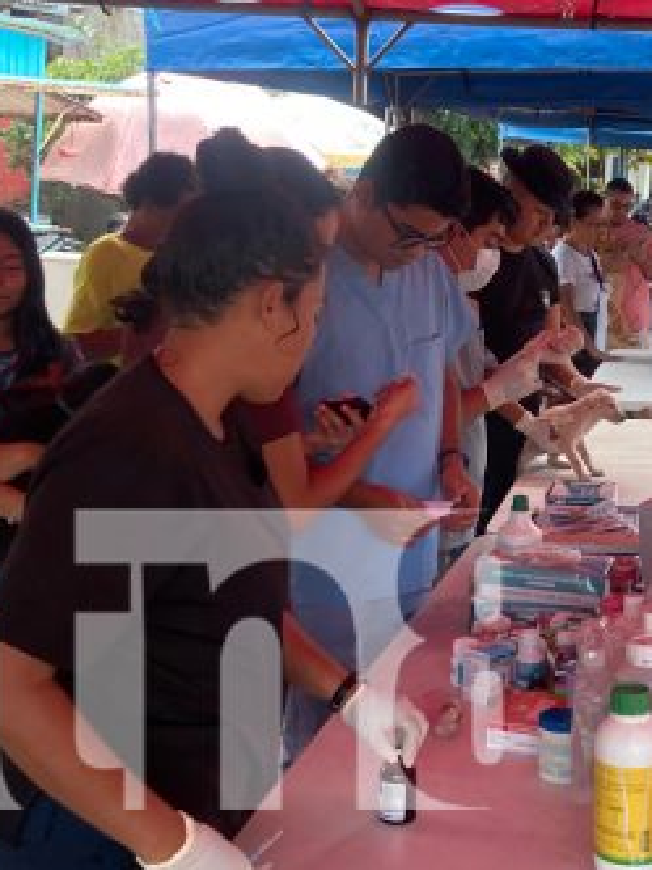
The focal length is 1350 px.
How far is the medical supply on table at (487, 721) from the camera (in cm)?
217.0
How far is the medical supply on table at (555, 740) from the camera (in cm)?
204.5
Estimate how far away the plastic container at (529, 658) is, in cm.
234.2
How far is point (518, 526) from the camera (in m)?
2.883
